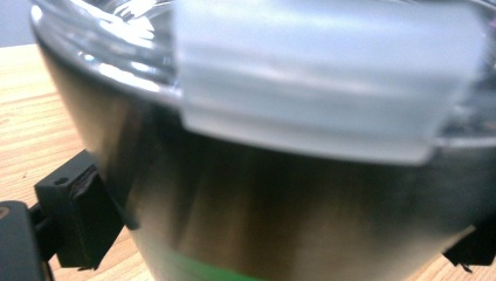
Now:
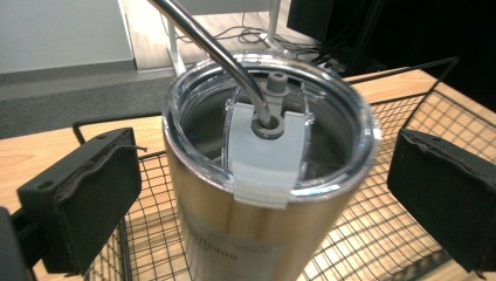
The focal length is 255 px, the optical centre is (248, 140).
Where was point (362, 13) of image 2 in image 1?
out of view
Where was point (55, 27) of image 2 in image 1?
out of view
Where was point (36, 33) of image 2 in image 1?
out of view
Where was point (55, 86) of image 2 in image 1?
out of view
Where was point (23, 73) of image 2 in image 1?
out of view
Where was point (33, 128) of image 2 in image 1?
out of view
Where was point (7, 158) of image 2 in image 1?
out of view
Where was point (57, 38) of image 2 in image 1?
out of view
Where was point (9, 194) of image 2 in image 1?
out of view
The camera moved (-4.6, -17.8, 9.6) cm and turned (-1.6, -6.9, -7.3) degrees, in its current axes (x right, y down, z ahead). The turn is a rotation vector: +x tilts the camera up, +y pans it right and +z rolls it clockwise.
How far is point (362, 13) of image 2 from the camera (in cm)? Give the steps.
In image 1: out of view, so can't triangulate
Depth by eye ≈ 143.8 cm
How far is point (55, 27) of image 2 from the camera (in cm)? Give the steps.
In image 1: out of view, so can't triangulate
Depth by eye ≈ 127.0 cm
